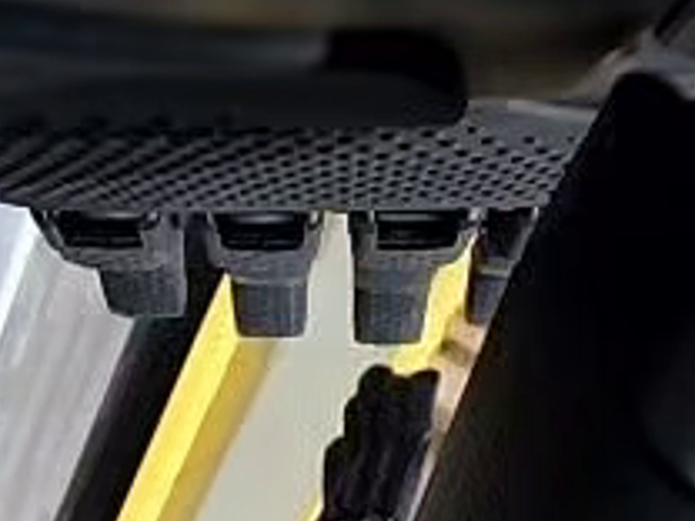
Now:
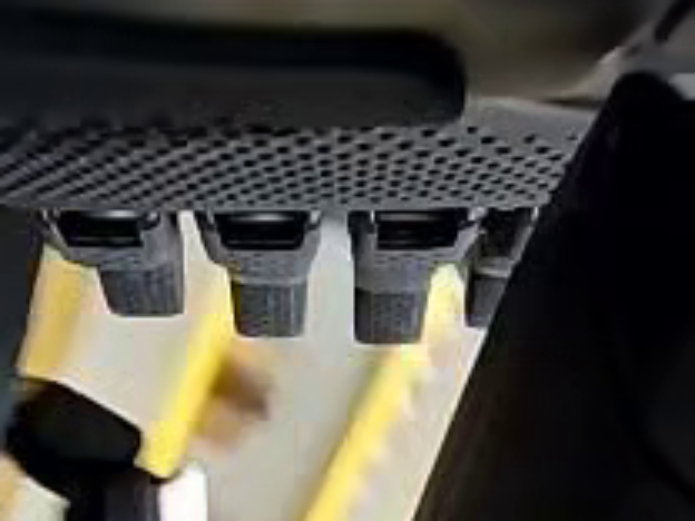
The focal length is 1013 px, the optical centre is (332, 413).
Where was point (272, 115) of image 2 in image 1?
on the gripper
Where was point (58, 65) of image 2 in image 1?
on the gripper
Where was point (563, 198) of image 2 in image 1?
on the gripper
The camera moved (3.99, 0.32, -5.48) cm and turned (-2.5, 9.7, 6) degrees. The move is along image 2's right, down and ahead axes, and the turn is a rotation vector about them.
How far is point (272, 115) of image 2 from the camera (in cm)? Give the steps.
Same point in image 1: it moves with the camera, so can't triangulate
Estimated depth ~ 6.4 cm
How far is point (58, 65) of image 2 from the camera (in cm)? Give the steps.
Same point in image 1: it moves with the camera, so can't triangulate
Estimated depth ~ 6.0 cm
